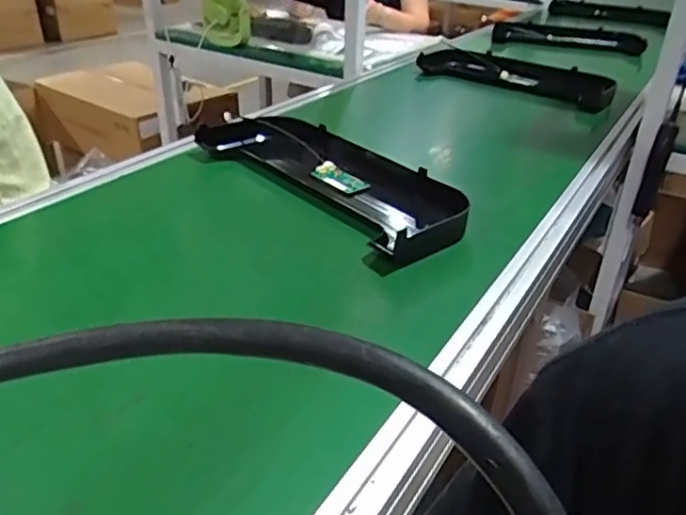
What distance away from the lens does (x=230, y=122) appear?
3.569ft

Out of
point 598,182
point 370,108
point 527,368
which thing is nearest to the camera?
point 598,182

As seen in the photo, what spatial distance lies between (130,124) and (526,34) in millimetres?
1442

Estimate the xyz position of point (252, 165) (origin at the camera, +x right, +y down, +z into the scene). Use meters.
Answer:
(-0.149, -0.153, 1.009)

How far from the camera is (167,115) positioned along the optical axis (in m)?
2.092

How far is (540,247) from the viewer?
0.827 m

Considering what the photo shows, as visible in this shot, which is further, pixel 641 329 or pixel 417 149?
pixel 417 149

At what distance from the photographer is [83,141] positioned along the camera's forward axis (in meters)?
2.531

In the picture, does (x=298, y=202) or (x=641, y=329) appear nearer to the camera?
(x=641, y=329)

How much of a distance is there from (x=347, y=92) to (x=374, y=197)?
66.5 centimetres

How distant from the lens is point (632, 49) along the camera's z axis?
6.465 ft

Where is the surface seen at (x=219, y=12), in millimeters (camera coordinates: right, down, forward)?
(-347, -693, 1732)

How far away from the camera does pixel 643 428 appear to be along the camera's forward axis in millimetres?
174

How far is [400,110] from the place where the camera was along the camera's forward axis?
1.540 meters

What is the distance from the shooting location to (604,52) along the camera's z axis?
1.948 metres

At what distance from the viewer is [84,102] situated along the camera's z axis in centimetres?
234.0

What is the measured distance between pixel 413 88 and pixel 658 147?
0.604 meters

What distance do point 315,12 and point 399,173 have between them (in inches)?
53.37

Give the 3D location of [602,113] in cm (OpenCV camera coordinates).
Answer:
(60.9, -33.7, 138.0)

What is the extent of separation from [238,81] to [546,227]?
1.806 meters

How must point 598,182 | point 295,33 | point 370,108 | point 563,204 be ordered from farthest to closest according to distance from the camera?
1. point 295,33
2. point 370,108
3. point 598,182
4. point 563,204

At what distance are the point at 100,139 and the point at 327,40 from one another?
1086 mm

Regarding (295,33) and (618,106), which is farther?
(295,33)
